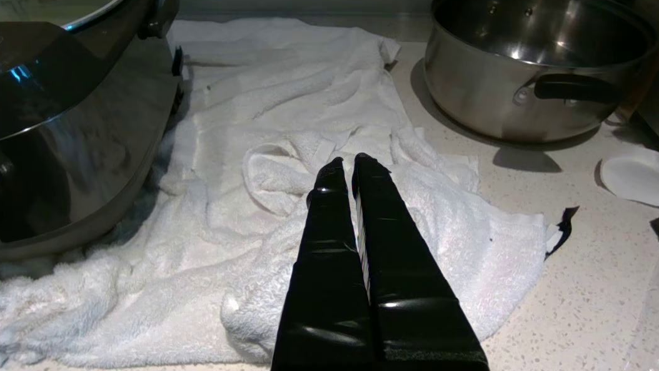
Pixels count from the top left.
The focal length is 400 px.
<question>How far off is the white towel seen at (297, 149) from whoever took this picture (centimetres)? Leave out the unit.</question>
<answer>45.0</answer>
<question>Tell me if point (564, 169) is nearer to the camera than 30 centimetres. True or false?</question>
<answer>False.</answer>
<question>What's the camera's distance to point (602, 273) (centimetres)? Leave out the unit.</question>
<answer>36.9</answer>
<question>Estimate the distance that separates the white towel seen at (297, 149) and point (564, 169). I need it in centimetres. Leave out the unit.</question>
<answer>30.5</answer>
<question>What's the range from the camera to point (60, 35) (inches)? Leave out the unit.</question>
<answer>10.7</answer>
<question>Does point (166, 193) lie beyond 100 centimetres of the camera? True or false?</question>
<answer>False.</answer>
